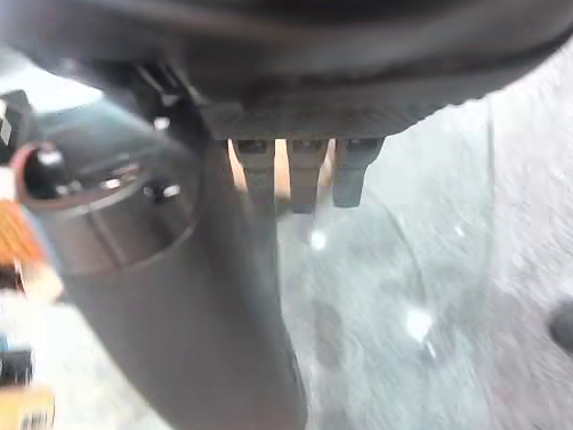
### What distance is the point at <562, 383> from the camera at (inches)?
19.0 inches.

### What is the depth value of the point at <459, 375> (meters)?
0.546 meters.

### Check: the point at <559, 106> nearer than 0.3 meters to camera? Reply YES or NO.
NO.

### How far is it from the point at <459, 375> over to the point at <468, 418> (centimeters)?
6.3 centimeters.

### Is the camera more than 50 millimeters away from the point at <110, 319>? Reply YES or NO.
YES.

